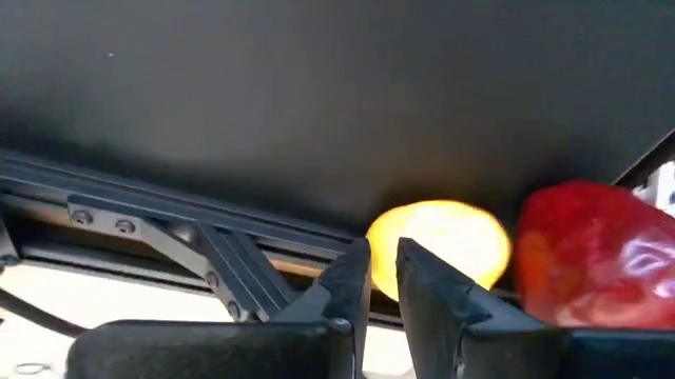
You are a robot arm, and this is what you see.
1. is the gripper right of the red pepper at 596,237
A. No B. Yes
A
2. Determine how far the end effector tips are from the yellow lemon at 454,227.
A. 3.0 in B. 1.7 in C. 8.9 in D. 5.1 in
A
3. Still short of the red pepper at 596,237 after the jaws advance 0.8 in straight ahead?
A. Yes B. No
A
